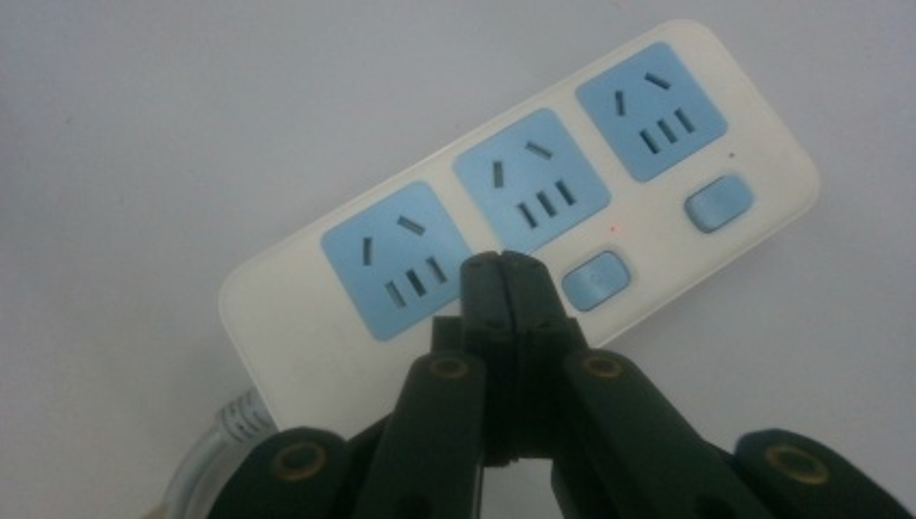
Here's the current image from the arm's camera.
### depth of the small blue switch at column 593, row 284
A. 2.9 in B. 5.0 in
B. 5.0 in

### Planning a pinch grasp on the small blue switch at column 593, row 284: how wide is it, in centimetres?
1.0 cm

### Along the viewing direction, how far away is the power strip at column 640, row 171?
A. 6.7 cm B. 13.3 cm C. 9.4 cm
B. 13.3 cm

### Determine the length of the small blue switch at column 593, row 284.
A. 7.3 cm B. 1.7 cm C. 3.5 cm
B. 1.7 cm

